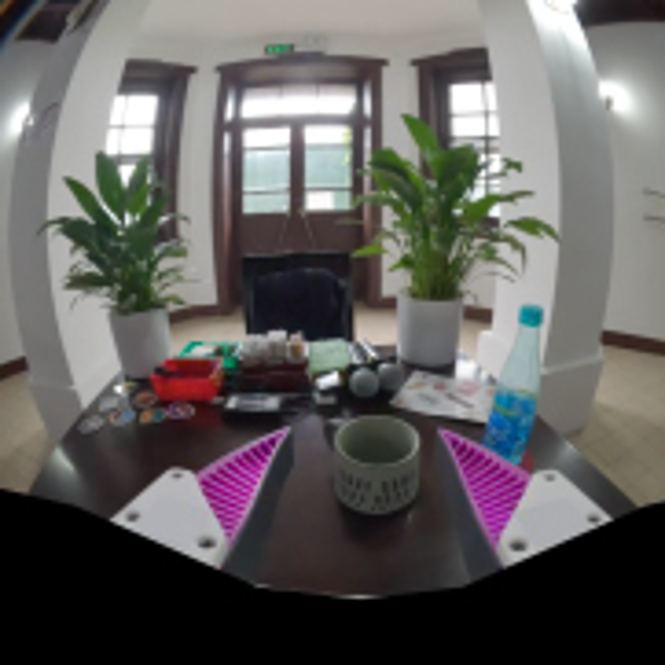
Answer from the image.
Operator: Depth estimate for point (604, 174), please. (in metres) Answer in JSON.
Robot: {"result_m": 1.059}
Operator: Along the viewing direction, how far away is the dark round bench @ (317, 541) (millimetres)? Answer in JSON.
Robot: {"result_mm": 340}
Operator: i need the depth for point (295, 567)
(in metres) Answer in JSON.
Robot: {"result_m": 0.301}
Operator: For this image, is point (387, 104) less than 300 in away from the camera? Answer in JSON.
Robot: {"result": true}
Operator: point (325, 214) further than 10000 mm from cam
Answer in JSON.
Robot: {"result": false}
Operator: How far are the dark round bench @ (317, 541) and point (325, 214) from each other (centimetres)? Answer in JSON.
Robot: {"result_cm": 442.4}
